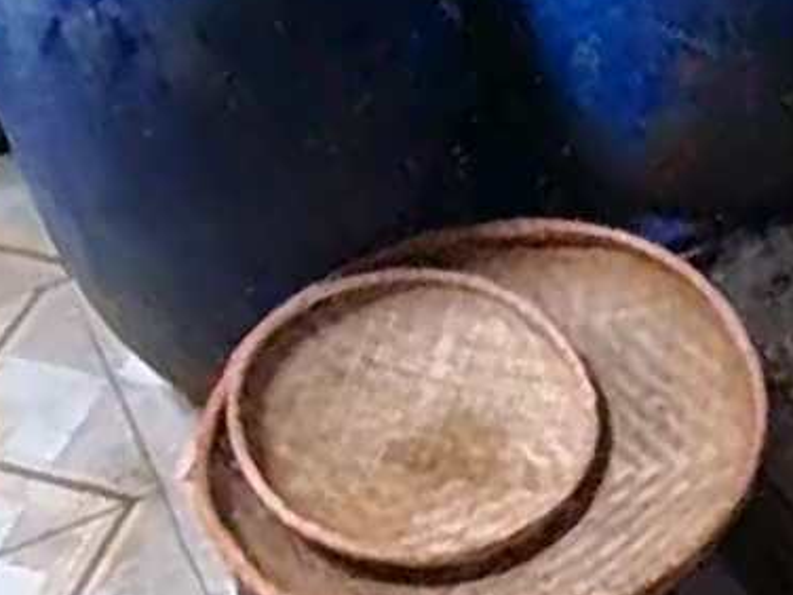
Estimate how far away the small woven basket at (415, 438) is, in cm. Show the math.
Endpoints: (227, 422), (603, 422)
Physical size: about 39.4 cm
Apparent size = 603 - 227 = 376 px
Focal length: about 1430 px
Distance from the camera = focal length * physical size / apparent size = 1430 * 39.4 / 376 = 149.8 cm
